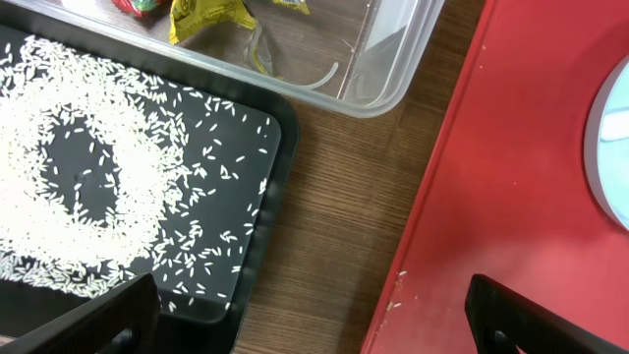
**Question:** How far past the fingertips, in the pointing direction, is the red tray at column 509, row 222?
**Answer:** 15 centimetres.

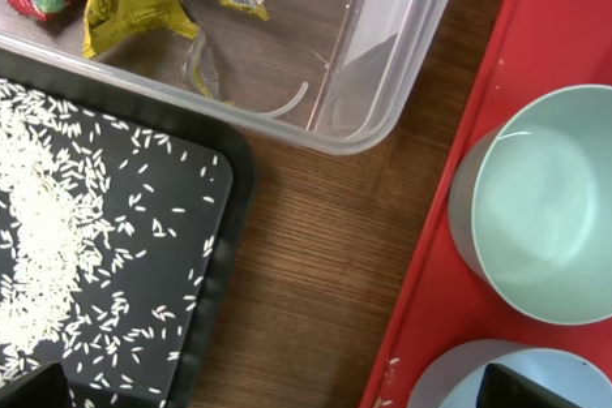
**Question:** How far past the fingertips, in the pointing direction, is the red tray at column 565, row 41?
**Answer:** 20 centimetres.

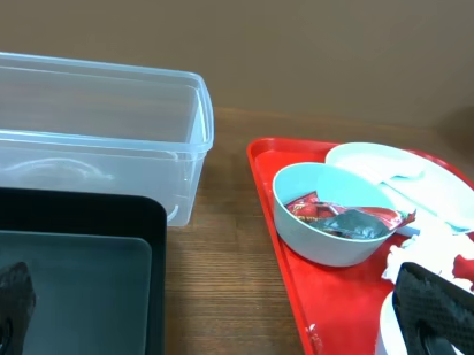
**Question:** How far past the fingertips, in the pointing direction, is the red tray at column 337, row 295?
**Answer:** 16 centimetres.

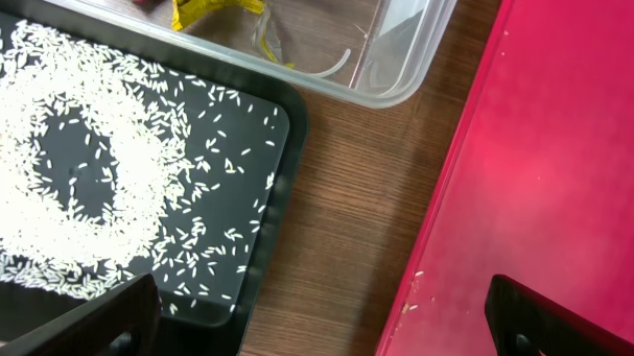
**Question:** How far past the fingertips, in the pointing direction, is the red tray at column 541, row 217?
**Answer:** 15 centimetres.

